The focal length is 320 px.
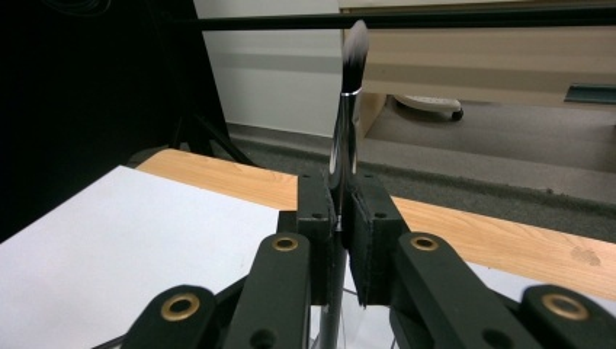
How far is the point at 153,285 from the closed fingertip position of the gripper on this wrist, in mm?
327

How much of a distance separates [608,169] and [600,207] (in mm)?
266

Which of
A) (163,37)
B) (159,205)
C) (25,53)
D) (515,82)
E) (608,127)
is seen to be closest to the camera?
(159,205)

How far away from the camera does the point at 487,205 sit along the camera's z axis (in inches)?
48.64

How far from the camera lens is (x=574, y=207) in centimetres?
117.4

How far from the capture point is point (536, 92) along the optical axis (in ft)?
3.715

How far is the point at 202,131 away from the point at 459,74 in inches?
47.14

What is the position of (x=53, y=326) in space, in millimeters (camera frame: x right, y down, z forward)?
(-267, 160, 329)

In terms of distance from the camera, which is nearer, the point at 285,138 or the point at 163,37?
the point at 163,37

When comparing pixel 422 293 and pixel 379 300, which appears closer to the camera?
pixel 422 293

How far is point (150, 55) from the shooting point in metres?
1.288

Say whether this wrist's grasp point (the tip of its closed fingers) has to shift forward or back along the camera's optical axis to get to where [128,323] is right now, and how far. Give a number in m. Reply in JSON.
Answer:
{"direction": "forward", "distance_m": 0.208}

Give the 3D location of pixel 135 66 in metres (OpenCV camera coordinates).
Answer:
(-0.675, -0.425, 1.236)

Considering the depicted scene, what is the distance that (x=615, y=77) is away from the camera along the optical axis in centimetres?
101.0

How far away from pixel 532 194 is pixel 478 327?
1.489 metres

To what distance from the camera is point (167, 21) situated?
4.105 feet

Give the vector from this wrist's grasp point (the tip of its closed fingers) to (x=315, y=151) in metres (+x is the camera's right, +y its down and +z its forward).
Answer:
(0.037, -0.123, 1.546)

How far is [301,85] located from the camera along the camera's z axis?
1492mm

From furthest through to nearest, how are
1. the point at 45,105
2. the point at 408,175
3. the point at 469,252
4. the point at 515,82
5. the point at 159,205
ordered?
the point at 408,175 > the point at 515,82 > the point at 45,105 > the point at 159,205 > the point at 469,252

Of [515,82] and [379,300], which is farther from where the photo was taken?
[515,82]

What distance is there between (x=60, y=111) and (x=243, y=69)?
0.801m

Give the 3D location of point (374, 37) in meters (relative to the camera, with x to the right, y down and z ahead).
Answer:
(0.268, -0.548, 1.259)

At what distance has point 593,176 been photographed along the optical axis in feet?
4.213

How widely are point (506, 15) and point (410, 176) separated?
0.774 meters

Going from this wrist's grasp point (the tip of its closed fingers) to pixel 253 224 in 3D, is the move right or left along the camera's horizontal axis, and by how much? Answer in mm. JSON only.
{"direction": "left", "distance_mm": 79}

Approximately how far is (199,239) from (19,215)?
915 mm

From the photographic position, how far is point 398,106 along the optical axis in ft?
6.430
